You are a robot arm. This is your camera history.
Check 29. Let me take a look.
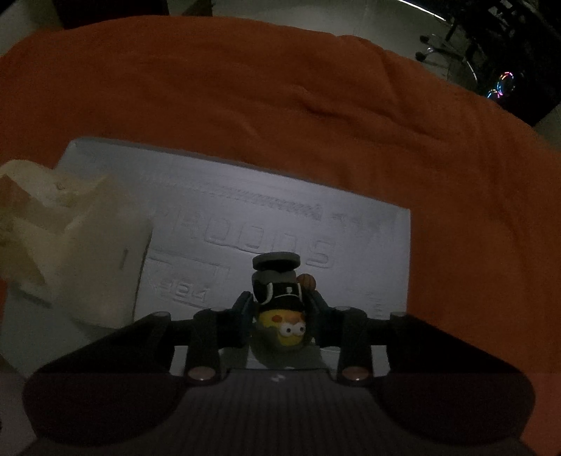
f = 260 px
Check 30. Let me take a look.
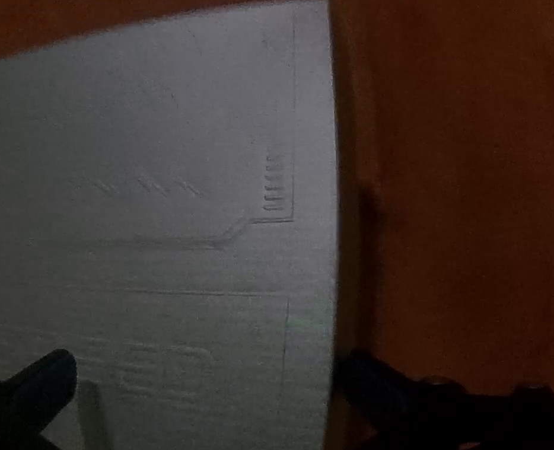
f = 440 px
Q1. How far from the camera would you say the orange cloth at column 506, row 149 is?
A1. 262 mm

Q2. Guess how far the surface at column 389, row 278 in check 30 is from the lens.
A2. 258 mm

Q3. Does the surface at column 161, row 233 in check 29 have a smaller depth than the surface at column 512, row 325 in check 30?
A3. yes

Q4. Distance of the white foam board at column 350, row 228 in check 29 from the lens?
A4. 181 mm

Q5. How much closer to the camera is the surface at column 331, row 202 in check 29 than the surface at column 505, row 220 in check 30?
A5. 68 mm

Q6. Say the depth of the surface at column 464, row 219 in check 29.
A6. 198 mm

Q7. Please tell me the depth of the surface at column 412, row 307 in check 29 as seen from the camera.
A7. 174 mm

